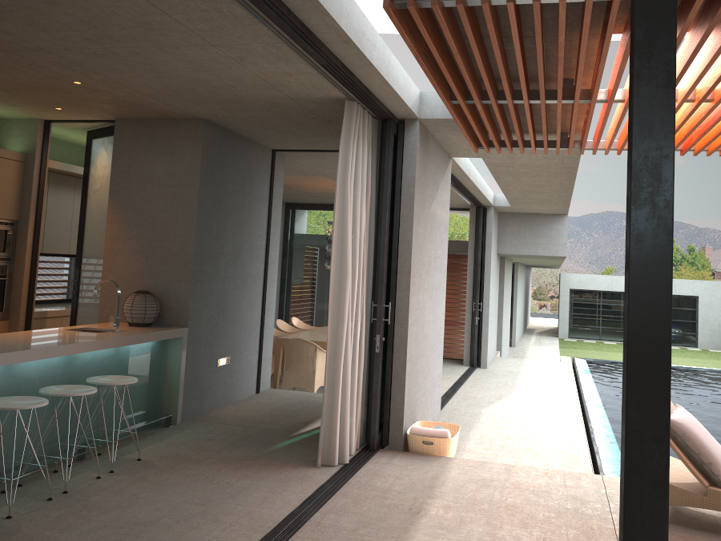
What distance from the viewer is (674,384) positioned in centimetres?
1356

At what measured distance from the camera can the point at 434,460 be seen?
614 cm

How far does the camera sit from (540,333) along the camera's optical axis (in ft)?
105

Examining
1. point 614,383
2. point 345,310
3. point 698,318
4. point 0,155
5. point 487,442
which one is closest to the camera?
point 345,310

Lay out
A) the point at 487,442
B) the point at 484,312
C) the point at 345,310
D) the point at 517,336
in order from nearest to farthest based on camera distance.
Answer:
the point at 345,310
the point at 487,442
the point at 484,312
the point at 517,336

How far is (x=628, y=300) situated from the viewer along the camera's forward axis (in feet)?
6.93

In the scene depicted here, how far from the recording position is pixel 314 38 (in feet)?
13.6

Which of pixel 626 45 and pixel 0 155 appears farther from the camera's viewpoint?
pixel 0 155

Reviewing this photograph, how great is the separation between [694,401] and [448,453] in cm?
712

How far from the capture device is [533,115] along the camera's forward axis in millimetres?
5724

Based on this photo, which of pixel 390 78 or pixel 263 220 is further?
pixel 263 220

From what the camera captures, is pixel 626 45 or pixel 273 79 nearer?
pixel 626 45

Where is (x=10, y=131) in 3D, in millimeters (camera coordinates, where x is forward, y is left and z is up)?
(7534, 3738, 1479)

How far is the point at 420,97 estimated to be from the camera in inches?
250

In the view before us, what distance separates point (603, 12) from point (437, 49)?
2.88 feet

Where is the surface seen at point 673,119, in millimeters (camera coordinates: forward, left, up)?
(2080, -943, 452)

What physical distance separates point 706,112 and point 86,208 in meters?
6.31

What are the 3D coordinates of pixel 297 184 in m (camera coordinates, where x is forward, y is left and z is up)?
(12.41, 1.11, 1.51)

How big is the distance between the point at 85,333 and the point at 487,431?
4.88 m

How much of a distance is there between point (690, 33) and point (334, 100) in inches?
119

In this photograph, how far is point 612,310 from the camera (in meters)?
30.1

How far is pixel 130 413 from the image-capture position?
21.0 ft

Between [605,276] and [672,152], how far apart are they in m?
29.5
